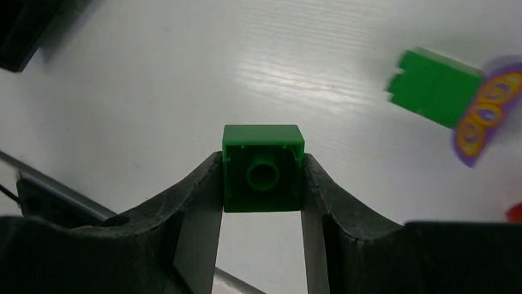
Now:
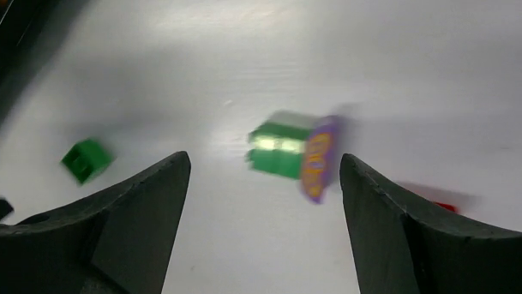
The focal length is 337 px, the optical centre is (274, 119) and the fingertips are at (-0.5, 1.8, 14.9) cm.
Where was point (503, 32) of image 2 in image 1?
out of view
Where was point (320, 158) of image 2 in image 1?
[496, 108]
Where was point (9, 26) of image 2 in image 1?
out of view
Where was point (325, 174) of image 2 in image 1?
[494, 130]
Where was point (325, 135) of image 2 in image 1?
[516, 77]
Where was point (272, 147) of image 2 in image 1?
[428, 79]
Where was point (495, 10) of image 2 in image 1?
out of view
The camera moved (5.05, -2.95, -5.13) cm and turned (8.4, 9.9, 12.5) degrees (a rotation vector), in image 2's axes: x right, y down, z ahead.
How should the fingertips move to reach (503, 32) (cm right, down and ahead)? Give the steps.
Same point in image 1: out of view, so can't triangulate
Depth by eye ≈ 22.3 cm
Right of the camera ≈ 15.4 cm
Down from the camera ≈ -5.9 cm
From the fingertips = (right, down, depth) − fingertips = (15.4, -5.9, 22.3) − (-0.5, 1.8, 14.9) = (15.9, -7.7, 7.4) cm
Between the fingers? no
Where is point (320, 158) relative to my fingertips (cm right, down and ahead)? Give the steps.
Same point in image 1: (496, 108)
Lens distortion: small
With the camera's turn undone = (496, 108) rotated by (-8.4, -9.9, -12.5) degrees = (418, 118)
Parallax in x = 418 − 320 = 98 px
Pixels from centre = 418 − 274 = 144 px
Depth = (focal length × move right − pixels from centre × move ahead) ÷ parallax = (337 × 5.05 − 144 × (-5.13)) ÷ 98 = (1701.85 − (-738.72)) ÷ 98 = 2440.57 ÷ 98 = 24.9 cm
Right of the camera = (x − centre x) × depth ÷ focal length = (320 − 274) × 24.9 ÷ 337 = 3.4 cm
Down from the camera = (y − centre y) × depth ÷ focal length = (158 − 119) × 24.9 ÷ 337 = 2.9 cm
From the fingertips = (right, down, depth) − fingertips = (3.4, 2.9, 24.9) − (-0.5, 1.8, 14.9) = (3.9, 1.1, 10.0) cm
Between the fingers? no
